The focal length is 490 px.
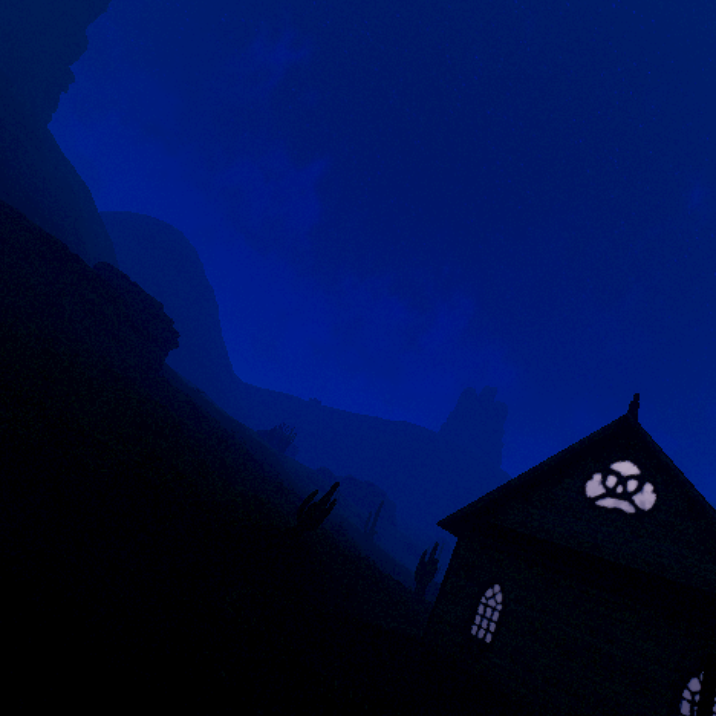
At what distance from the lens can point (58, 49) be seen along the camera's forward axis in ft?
205

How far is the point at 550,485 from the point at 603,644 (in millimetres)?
5069

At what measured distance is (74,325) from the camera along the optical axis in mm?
30184

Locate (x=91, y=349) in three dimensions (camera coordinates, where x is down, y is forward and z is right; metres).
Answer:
(-0.41, 27.88, -15.14)

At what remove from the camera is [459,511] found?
59.0ft

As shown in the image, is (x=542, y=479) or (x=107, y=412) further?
(x=107, y=412)

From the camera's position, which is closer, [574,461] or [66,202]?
[574,461]

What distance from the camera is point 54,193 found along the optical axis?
56.3m

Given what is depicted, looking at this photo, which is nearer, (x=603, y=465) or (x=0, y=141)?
(x=603, y=465)

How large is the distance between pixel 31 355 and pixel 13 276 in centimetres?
958

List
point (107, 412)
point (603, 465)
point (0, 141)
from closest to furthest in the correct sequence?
1. point (603, 465)
2. point (107, 412)
3. point (0, 141)

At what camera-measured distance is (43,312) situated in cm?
2776

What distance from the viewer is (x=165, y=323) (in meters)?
43.6

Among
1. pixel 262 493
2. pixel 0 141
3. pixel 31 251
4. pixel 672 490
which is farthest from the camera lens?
pixel 0 141

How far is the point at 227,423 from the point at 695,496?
48.3 meters

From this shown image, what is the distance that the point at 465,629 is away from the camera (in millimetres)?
16269

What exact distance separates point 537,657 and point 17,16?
81.5 m

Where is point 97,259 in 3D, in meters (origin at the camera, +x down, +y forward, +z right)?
(-12.93, 65.34, -34.55)

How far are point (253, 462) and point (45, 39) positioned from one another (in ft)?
196

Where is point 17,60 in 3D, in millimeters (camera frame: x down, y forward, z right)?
(-35172, 58992, -40379)

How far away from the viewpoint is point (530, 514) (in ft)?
56.2

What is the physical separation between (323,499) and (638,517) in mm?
10442

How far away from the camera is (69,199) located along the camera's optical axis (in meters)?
58.6
